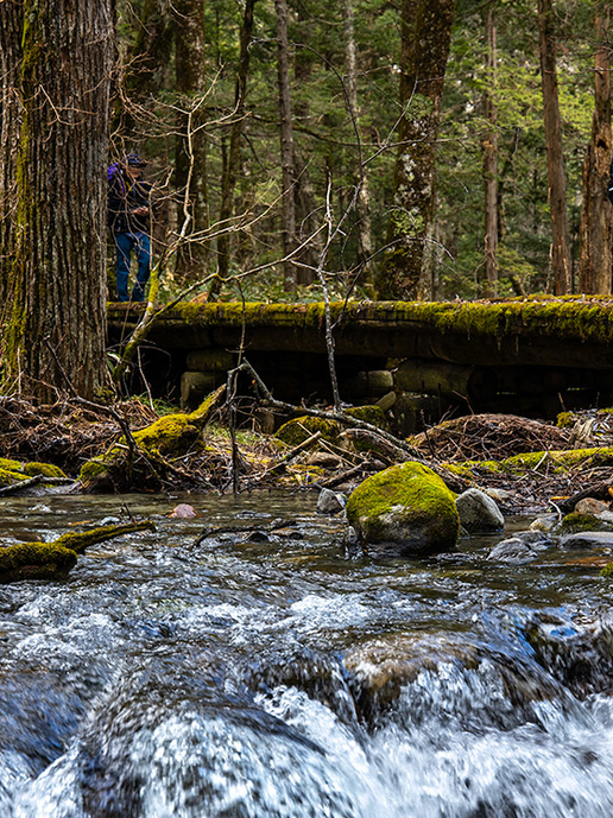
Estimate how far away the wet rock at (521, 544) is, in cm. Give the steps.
Edge pixels: (488, 553), (549, 541)
Actual span: about 35.4 cm
Span in the image = sqrt((549 - 488)^2 + (553 - 541)^2) = 62 px
Focal length: about 1020 px
Distance = focal length * actual span / span in the image = 1020 * 35.4 / 62 = 582.4 cm
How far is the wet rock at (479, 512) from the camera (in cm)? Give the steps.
Edge pixels: (457, 509), (500, 510)
Actual span: about 27.0 cm
Span in the image = sqrt((500 - 457)^2 + (510 - 509)^2) = 43 px
Distance = focal length * actual span / span in the image = 1020 * 27.0 / 43 = 640.5 cm
